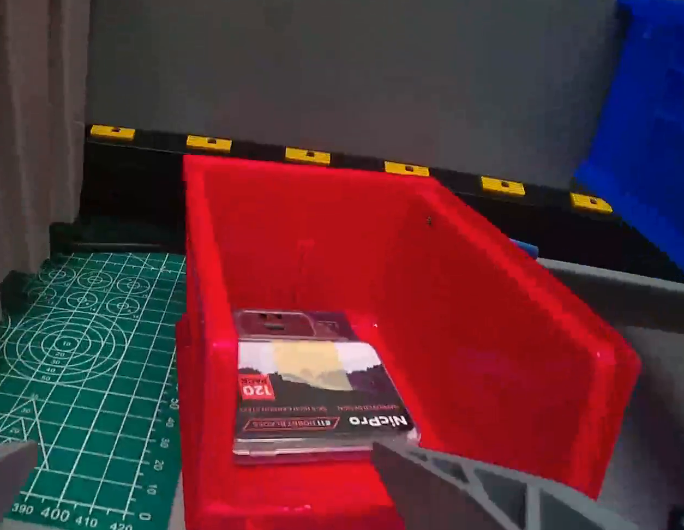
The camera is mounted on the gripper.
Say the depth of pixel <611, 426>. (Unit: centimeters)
13.4

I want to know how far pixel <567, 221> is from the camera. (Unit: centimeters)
31.5

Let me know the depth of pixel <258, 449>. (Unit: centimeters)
15.9

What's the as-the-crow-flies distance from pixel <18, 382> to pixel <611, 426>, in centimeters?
18.7

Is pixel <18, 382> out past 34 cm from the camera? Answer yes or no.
No

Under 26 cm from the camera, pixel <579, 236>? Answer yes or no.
No

